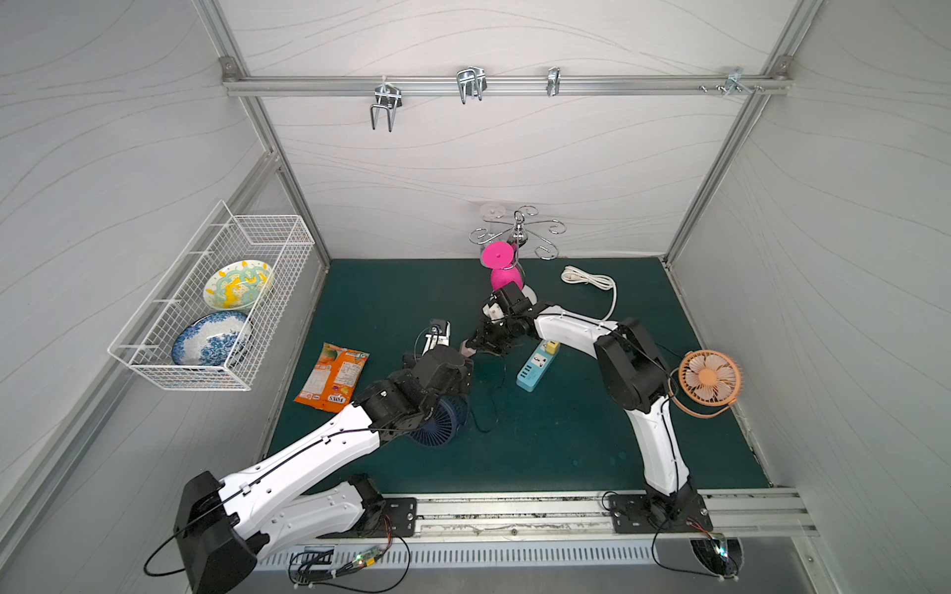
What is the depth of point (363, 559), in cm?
69.6
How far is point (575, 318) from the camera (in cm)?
69.2
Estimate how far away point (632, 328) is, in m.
0.597
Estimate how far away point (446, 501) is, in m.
0.782
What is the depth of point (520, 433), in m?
0.865
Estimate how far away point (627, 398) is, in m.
0.576
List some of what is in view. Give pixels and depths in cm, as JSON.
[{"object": "orange snack packet", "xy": [335, 374], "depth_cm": 93.5}, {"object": "yellow patterned bowl", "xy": [237, 285], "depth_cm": 71.6}, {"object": "aluminium base rail", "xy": [442, 516], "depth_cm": 76.4}, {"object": "blue patterned bowl", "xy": [214, 338], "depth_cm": 64.2}]
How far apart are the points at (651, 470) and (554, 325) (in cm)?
31.0
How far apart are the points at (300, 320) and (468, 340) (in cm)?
55.4
